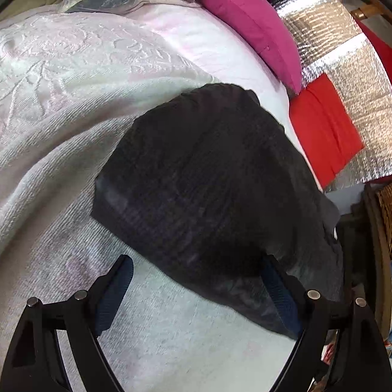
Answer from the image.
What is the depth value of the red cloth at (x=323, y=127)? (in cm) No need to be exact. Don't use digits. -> sixty-one centimetres
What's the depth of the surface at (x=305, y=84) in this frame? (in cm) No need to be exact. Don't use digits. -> sixty-three centimetres
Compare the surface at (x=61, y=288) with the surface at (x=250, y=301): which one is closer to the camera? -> the surface at (x=61, y=288)
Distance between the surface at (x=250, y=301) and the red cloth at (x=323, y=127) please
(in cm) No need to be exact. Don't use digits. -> seventy-nine centimetres
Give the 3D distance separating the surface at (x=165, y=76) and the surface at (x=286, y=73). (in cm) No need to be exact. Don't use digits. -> thirty-two centimetres
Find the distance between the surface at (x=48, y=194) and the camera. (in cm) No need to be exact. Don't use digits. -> nine centimetres
